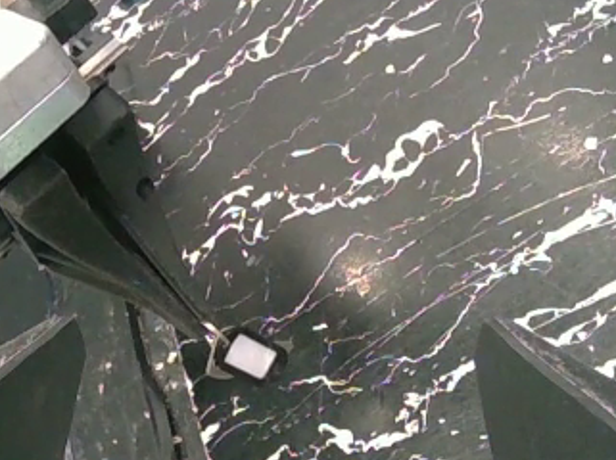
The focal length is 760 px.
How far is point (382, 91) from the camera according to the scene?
45.6cm

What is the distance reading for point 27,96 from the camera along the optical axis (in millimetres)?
191

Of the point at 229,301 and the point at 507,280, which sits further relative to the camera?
the point at 229,301

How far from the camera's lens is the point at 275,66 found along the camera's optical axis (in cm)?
51.7

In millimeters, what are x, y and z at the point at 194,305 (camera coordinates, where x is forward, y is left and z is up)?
(317, 48, -32)

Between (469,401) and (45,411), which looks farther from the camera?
(469,401)

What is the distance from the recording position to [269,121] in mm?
496

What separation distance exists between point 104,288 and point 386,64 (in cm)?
24.5

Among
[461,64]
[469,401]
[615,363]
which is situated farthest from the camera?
[461,64]

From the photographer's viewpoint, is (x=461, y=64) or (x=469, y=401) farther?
(x=461, y=64)

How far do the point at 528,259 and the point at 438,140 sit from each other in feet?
0.300

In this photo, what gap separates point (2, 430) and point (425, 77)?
373 millimetres

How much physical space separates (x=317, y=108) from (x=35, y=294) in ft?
0.835

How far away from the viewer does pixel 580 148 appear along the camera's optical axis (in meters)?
0.373

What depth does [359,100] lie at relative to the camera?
462 mm

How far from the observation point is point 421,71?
1.463ft

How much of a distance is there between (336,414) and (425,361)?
2.10 inches

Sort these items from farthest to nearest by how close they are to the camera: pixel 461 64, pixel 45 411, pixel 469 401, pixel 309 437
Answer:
pixel 461 64 > pixel 309 437 > pixel 469 401 > pixel 45 411

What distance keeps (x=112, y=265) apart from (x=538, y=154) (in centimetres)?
22.1

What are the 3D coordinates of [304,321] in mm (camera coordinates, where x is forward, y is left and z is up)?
(416, 2, -50)

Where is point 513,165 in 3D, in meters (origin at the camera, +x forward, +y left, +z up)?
(0.389, -0.105, 0.033)

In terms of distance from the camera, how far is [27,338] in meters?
0.129

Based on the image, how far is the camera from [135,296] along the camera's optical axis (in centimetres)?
30.0
